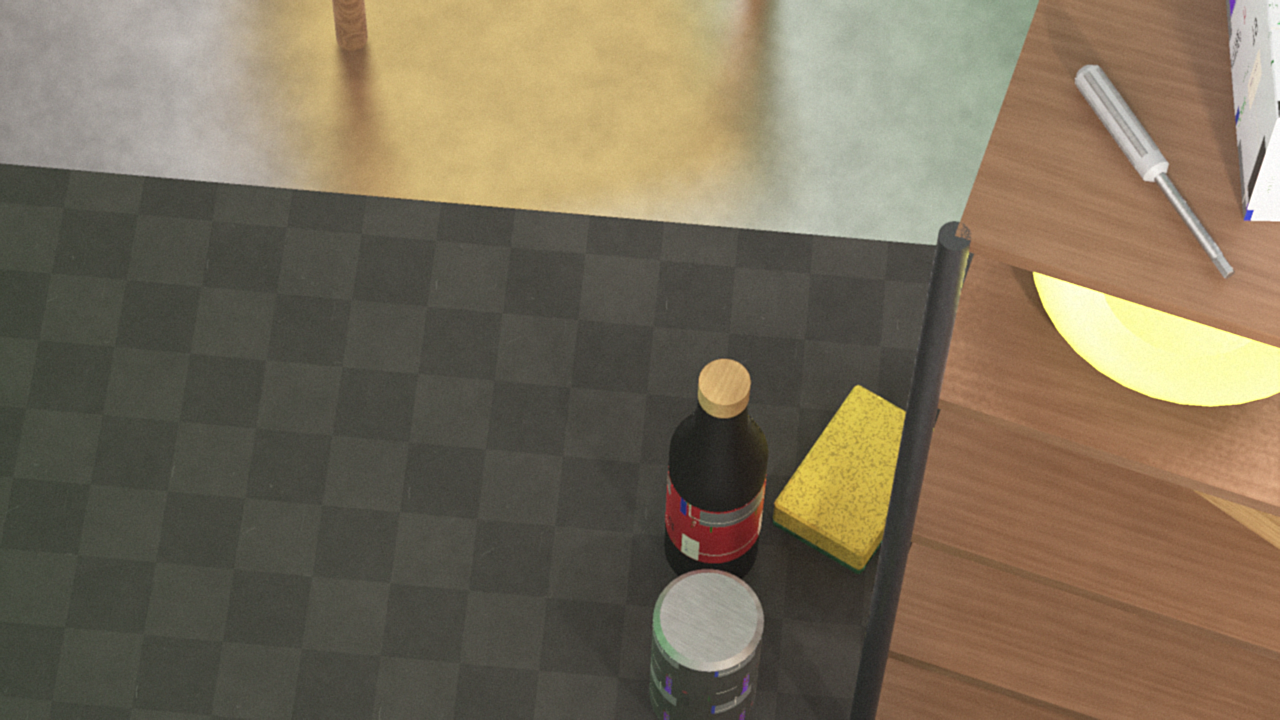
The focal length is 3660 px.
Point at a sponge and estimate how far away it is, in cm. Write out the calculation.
Position in the image: (845, 482)
Endpoints: (813, 548), (895, 407)
Apparent span = √((895 − 813)² + (548 − 407)²) = 163 px
Physical span ≈ 10.6 cm
Distance from the camera = focal length × physical span ÷ apparent span = 3660 × 10.6 ÷ 163 = 238.0 cm
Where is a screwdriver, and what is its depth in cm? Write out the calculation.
Position in the image: (1142, 152)
Endpoints: (1082, 68), (1230, 276)
Apparent span = √((1230 − 1082)² + (276 − 68)²) = 255 px
Physical span ≈ 12.3 cm
Distance from the camera = focal length × physical span ÷ apparent span = 3660 × 12.3 ÷ 255 = 176.5 cm
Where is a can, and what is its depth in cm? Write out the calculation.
Position in the image: (705, 648)
Endpoints: (652, 642), (760, 648)
Apparent span = √((760 − 652)² + (648 − 642)²) = 108 px
Physical span ≈ 6.4 cm
Distance from the camera = focal length × physical span ÷ apparent span = 3660 × 6.4 ÷ 108 = 216.9 cm
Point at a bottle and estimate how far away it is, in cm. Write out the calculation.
Position in the image: (716, 478)
Endpoints: (668, 465), (766, 471)
Apparent span = √((766 − 668)² + (471 − 465)²) = 98 px
Physical span ≈ 5.9 cm
Distance from the camera = focal length × physical span ÷ apparent span = 3660 × 5.9 ÷ 98 = 220.3 cm
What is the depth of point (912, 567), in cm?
213.7
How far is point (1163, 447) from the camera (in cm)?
181.4
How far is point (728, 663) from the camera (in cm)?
216.4
